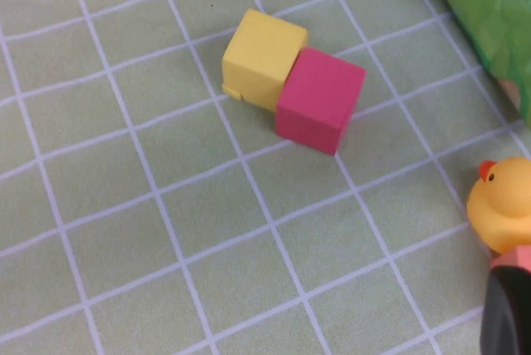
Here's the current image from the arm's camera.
To grasp the pink cube at 321,91, the gripper must open about 37 mm.
The range from the camera to the pink cube at 321,91 is 300 mm.
